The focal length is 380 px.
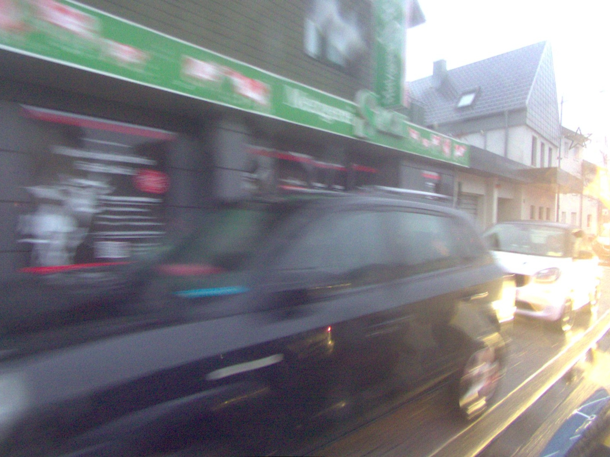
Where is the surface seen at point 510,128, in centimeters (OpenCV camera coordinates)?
(885, -416, 1694)

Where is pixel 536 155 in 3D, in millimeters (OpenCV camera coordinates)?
(10732, -3267, 18330)

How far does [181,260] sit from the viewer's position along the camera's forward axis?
277cm

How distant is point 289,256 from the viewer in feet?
10.5

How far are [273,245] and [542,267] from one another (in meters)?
4.40

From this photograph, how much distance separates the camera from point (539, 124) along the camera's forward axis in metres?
18.0

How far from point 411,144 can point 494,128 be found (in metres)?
10.9

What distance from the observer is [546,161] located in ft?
64.4

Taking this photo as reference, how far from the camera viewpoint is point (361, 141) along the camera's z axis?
799cm

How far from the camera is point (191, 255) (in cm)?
296

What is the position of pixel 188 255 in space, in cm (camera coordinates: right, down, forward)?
(-92, 21, 293)

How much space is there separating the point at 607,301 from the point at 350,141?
5792 mm

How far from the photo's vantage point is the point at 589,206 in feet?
126

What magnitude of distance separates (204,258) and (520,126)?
1750cm

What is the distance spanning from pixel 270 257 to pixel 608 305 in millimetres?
7369

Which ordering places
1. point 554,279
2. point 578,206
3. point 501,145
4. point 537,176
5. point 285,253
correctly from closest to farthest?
point 285,253 → point 554,279 → point 537,176 → point 501,145 → point 578,206

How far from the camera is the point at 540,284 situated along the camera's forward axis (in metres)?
5.68

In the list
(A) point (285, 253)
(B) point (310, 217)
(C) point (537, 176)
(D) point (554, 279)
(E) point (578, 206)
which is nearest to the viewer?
(B) point (310, 217)

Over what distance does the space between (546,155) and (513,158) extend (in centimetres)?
423

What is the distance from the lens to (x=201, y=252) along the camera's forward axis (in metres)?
2.98

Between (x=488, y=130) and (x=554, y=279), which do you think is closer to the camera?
(x=554, y=279)

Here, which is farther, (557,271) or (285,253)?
(557,271)

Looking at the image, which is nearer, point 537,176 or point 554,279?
point 554,279
